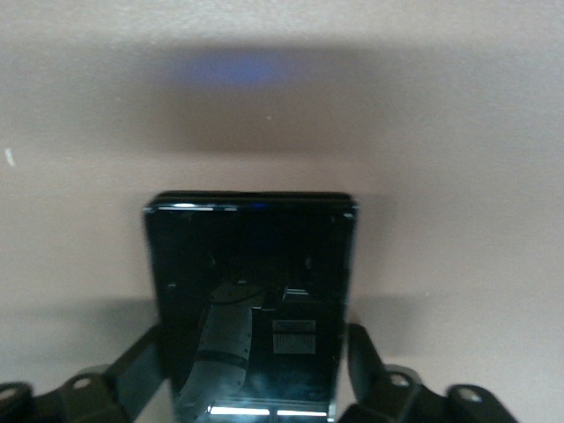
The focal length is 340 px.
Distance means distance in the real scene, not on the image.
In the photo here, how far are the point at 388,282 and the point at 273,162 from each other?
7.0cm

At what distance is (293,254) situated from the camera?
119 millimetres

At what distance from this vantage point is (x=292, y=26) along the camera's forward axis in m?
0.102

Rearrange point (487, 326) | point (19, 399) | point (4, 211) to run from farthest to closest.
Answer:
point (487, 326) → point (4, 211) → point (19, 399)

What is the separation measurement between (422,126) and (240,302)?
0.089 meters

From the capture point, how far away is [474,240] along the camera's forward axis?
0.135 metres

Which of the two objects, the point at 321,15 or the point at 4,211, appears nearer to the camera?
the point at 321,15

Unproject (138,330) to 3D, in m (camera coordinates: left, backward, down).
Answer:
(0.063, -0.148, 0.051)

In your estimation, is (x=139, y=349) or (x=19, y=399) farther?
(x=139, y=349)

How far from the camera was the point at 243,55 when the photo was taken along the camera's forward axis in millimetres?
105

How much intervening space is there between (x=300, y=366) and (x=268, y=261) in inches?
1.90

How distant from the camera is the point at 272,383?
13.7 centimetres

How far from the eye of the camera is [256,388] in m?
0.138

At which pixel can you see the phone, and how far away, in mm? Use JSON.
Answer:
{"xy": [252, 305], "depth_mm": 125}

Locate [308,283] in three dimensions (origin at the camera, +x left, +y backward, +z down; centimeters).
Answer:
(-0.9, -12.2, 2.5)

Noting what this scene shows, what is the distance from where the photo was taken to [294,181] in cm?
12.2

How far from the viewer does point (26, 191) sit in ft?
0.396
